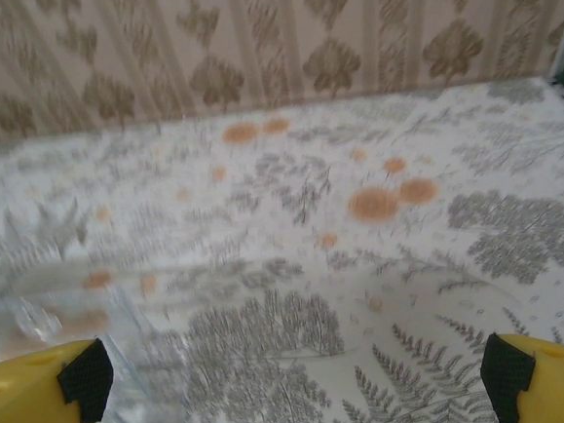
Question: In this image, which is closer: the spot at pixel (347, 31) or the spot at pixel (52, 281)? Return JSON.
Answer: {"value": "spot at pixel (52, 281)"}

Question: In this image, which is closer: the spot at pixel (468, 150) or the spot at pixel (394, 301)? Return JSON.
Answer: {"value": "spot at pixel (394, 301)"}

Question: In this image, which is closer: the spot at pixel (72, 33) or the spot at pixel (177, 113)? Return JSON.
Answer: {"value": "spot at pixel (72, 33)"}

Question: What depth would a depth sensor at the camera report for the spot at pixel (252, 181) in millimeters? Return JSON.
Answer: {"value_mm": 366}

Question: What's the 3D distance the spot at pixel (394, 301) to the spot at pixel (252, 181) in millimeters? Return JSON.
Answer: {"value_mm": 176}

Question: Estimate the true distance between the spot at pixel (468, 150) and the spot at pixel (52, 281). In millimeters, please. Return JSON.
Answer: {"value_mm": 384}

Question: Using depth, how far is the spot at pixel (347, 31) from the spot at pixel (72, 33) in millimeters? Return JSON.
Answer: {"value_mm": 307}

